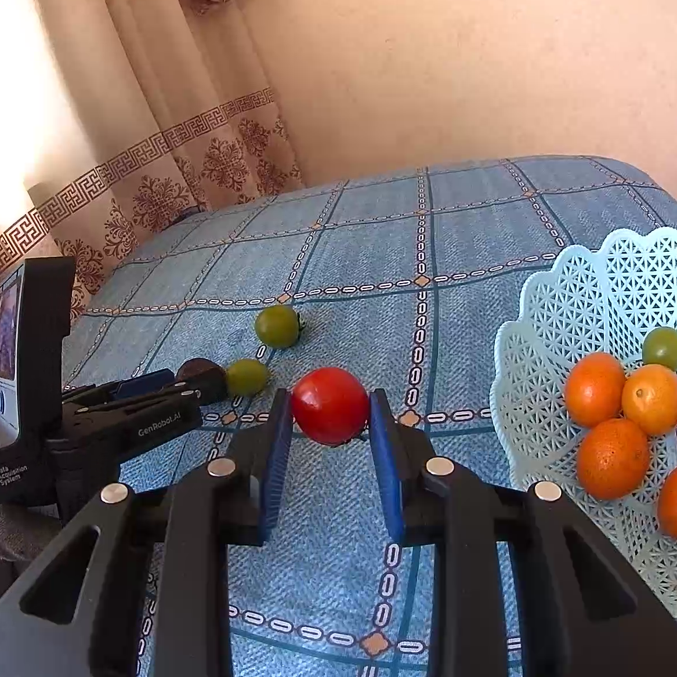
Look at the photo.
For a time-of-flight sensor at the lens, would the green fruit at (278, 322) or the red tomato at (329, 401) return its echo later? Answer the green fruit at (278, 322) or the red tomato at (329, 401).
The green fruit.
Subtracting the camera distance of the red tomato at (329, 401) from that of the green fruit at (278, 322), is the result positive or negative?
Positive.
Which way should I slide the picture under the crop box to centre the pale blue lattice basket at (597, 301), left or right?
Left.
